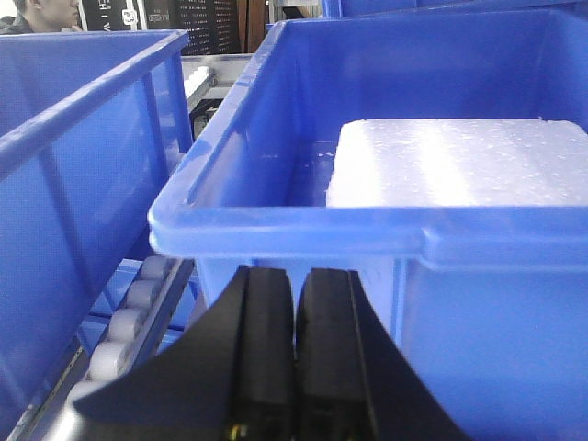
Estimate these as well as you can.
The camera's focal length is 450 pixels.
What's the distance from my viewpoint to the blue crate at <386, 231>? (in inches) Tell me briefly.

Somewhere near 7.3 inches.

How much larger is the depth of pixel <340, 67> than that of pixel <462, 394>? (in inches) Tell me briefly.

Pixel <340, 67> is farther by 14.0 inches.

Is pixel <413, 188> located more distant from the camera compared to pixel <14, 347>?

Yes.

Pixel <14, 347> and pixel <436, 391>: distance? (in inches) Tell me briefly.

Estimated: 10.4 inches.

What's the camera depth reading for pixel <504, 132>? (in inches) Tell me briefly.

Looks like 18.8 inches.

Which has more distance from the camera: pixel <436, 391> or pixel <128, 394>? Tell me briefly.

Pixel <436, 391> is deeper.

